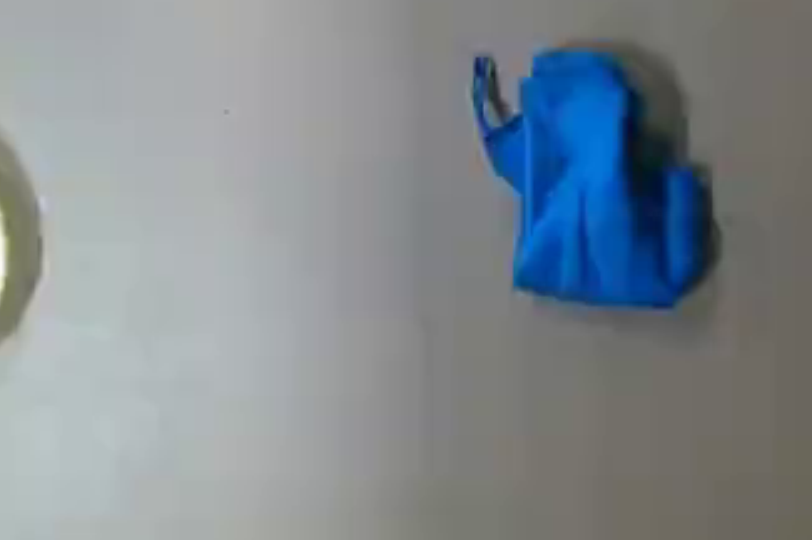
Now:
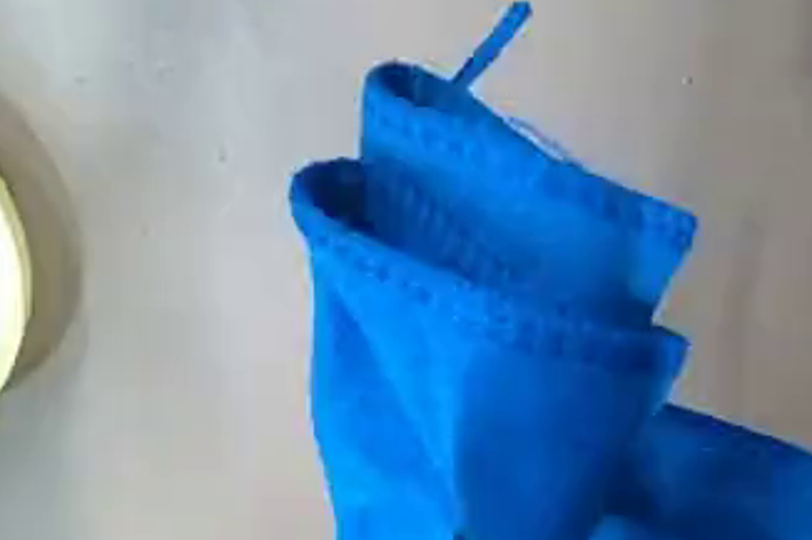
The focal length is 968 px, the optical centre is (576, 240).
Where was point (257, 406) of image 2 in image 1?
[157, 321]
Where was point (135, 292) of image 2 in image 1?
[72, 248]
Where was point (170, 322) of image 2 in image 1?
[95, 266]
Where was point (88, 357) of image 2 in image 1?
[39, 303]
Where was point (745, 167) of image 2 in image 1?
[448, 102]
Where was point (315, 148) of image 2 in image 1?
[185, 129]
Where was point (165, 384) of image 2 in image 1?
[93, 315]
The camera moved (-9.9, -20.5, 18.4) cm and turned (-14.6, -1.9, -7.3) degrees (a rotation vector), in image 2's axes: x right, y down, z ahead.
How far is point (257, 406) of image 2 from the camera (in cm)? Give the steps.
Match in image 1: (157, 321)
Lens distortion: small
Without the rotation = (157, 321) rotated by (14.6, 1.9, 7.3) degrees = (196, 21)
Parallax in y = 21 - 406 = -385 px
Pixels from centre = 21 - 240 = -219 px
Depth = (focal length * move down - pixels from centre * move ahead) / parallax = (968 * (-20.5) - (-219) * 18.4) / (-385) = (-19844 - (-4029.6)) / (-385) = -15814.4 / (-385) = 41.1 cm
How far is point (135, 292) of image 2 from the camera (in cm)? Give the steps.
Match in image 1: (72, 248)
Lens distortion: small
Without the rotation = (72, 248) rotated by (14.6, 1.9, 7.3) degrees = (112, -66)
Parallax in y = -66 - 292 = -358 px
Pixels from centre = -66 - 240 = -306 px
Depth = (focal length * move down - pixels from centre * move ahead) / parallax = (968 * (-20.5) - (-306) * 18.4) / (-358) = (-19844 - (-5630.4)) / (-358) = -14213.6 / (-358) = 39.7 cm
